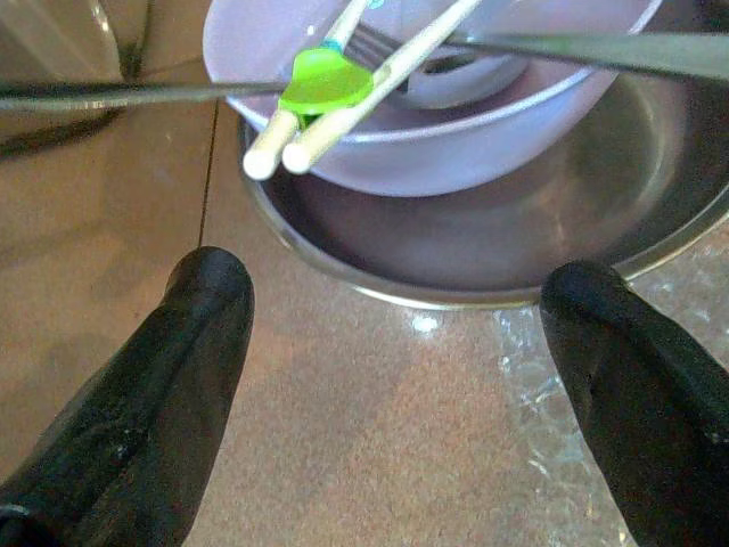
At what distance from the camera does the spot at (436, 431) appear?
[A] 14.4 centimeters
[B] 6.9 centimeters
A
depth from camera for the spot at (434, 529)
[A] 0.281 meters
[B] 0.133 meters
B
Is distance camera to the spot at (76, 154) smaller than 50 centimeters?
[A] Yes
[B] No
A
